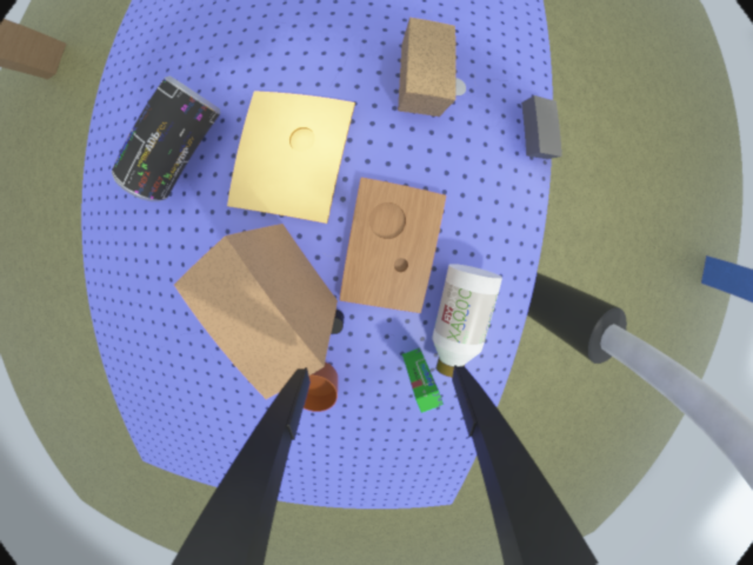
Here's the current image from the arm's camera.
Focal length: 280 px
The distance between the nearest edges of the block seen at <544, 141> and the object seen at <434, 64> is 9.7 cm.
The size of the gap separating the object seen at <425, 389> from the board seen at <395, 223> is 4.6 cm.
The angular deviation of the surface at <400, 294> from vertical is 90 degrees.
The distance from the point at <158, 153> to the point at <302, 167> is 13.9 cm.
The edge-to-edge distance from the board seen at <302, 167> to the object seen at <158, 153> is 2.7 cm.
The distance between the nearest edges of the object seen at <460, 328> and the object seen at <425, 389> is 0.7 cm.
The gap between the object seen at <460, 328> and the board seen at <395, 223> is 1.6 cm.
